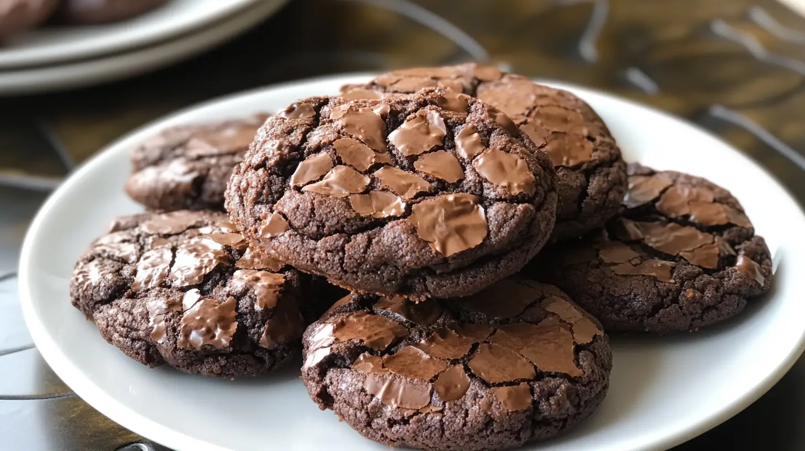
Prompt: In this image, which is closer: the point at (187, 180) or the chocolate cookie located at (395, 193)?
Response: the chocolate cookie located at (395, 193)

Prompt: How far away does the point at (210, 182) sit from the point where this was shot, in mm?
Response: 342 mm

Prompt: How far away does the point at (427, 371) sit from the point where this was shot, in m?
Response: 0.277 m

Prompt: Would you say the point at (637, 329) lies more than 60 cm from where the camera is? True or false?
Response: false

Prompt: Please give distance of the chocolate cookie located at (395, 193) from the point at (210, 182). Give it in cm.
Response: 8.3 cm

